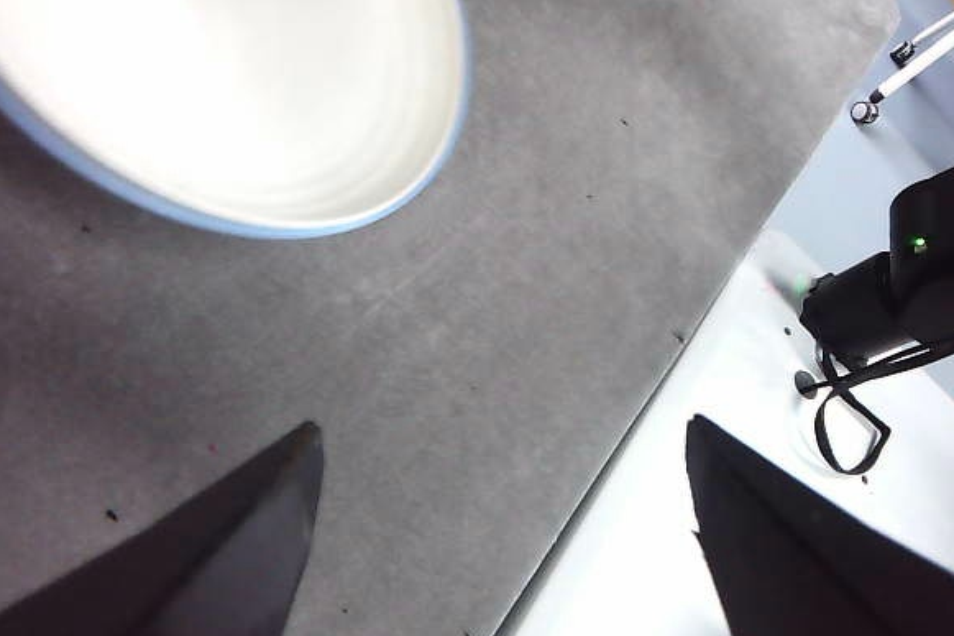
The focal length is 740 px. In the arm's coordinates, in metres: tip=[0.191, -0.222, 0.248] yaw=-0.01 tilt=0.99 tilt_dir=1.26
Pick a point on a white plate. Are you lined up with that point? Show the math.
White plate: pixel (229, 41)
Spot straight below the gripper: (272, 615)
Offset right in the picture ≈ -0.066 m
Offset up in the picture ≈ 0.186 m
Picture right, in the arm's axes = (cos(yaw), sin(yaw)) = (cos(-0.01), sin(-0.01)) = (1.000, -0.010)
Picture up, in the arm's axes = (-sin(yaw), cos(yaw)) = (0.010, 1.000)
Move = offset right · picture right + offset up · picture up = -0.066 · (1.000, -0.010) + 0.186 · (0.010, 1.000) = (-0.064, 0.187) m
Goal = tip + move = (0.191, -0.222) + (-0.064, 0.187) = (0.127, -0.035) m
Length of the move = √((-0.064)² + 0.187²) = 0.198 m
Lined up (within 0.02 m)? 0.198 ≥ 0.02, so no
